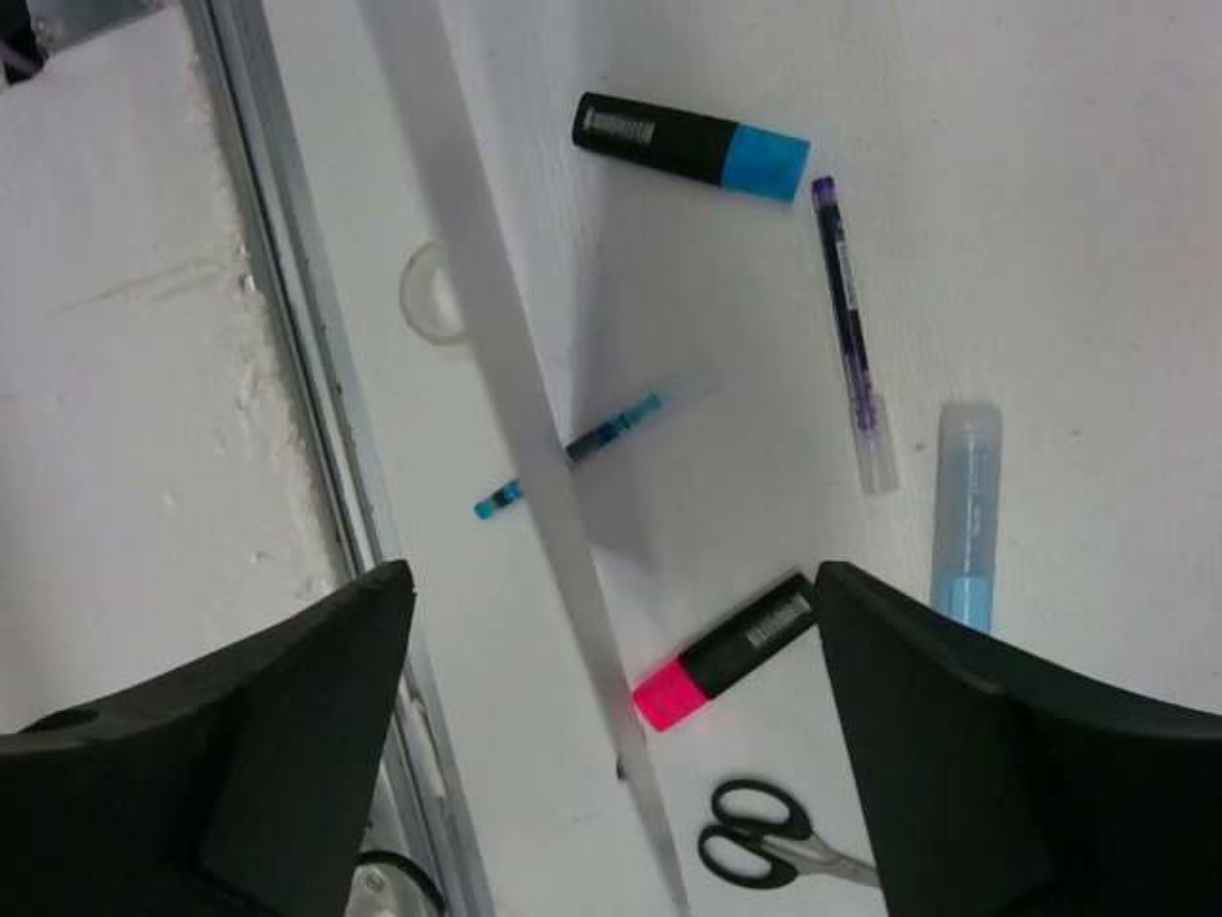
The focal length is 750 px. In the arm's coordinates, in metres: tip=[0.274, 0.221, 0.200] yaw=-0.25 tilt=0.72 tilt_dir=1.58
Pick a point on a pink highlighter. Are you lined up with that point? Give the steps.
Pink highlighter: at (757, 631)
Going straight down, the gripper lands at: (714, 447)
Offset right in the image: about 0.023 m
Offset up in the image: about -0.085 m
Image right, in the arm's axes = (cos(yaw), sin(yaw)) = (cos(-0.25), sin(-0.25)) = (0.969, -0.247)
Image up, in the arm's axes = (-sin(yaw), cos(yaw)) = (0.247, 0.969)
Move = offset right * image right + offset up * image up = 0.023 * (0.969, -0.247) + (-0.085) * (0.247, 0.969) = (0.001, -0.088) m
Target = tip + move = (0.274, 0.221) + (0.001, -0.088) = (0.275, 0.133) m
Length of the move = sqrt(0.001^2 + (-0.088)^2) = 0.088 m
Lined up (within 0.02 m)? 0.088 >= 0.02, so no
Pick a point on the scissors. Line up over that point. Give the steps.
Scissors: at (787, 845)
Going straight down, the gripper lands at: (714, 447)
Offset right in the image: about 0.041 m
Offset up in the image: about -0.200 m
Image right, in the arm's axes = (cos(yaw), sin(yaw)) = (cos(-0.25), sin(-0.25)) = (0.969, -0.247)
Image up, in the arm's axes = (-sin(yaw), cos(yaw)) = (0.247, 0.969)
Move = offset right * image right + offset up * image up = 0.041 * (0.969, -0.247) + (-0.200) * (0.247, 0.969) = (-0.010, -0.204) m
Target = tip + move = (0.274, 0.221) + (-0.010, -0.204) = (0.264, 0.017) m
Length of the move = sqrt((-0.010)^2 + (-0.204)^2) = 0.204 m
Lined up to begin with (within 0.02 m)? 0.204 >= 0.02, so no
